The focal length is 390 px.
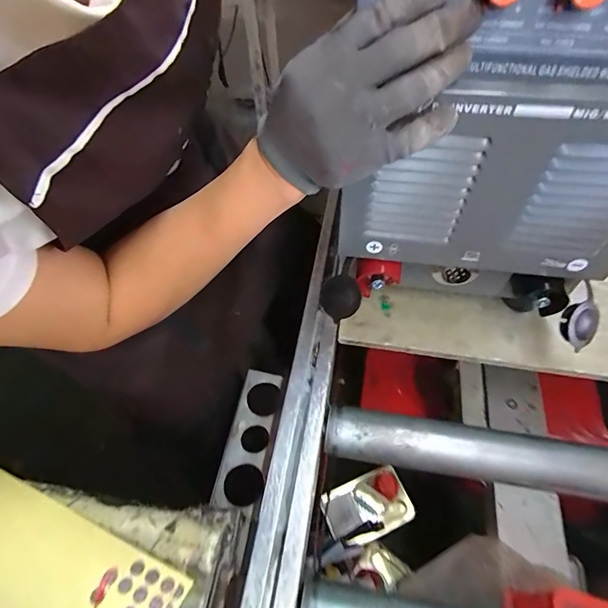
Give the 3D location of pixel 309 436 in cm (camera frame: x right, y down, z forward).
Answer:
(0.5, 12.2, 35.8)

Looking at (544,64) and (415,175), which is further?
(415,175)

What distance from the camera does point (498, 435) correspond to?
37.0cm

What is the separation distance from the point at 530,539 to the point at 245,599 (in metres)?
0.405

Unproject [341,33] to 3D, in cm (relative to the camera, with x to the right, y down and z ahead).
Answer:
(2.1, -15.0, 21.4)

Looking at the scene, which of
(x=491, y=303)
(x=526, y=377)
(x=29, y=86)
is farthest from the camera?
(x=526, y=377)

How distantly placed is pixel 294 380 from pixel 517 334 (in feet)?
0.794

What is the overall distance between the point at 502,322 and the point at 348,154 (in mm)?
289

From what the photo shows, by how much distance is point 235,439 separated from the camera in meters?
0.403

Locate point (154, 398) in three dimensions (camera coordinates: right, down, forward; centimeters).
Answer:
(-17.3, 11.0, 44.8)

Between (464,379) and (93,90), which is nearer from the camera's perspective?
(93,90)

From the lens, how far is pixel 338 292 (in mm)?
352

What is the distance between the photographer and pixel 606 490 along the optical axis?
1.146ft

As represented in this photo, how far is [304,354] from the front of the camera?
1.342 feet

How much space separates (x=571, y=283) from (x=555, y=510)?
35.9 cm

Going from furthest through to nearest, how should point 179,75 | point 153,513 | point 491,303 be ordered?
1. point 491,303
2. point 153,513
3. point 179,75

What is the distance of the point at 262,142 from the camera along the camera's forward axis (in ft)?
0.920

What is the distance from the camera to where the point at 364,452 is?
14.50 inches

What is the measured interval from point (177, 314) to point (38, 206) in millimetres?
317

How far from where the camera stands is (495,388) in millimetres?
613

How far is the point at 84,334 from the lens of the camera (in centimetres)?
29.9

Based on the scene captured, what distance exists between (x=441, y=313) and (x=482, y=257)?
108 mm

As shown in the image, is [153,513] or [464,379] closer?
[153,513]
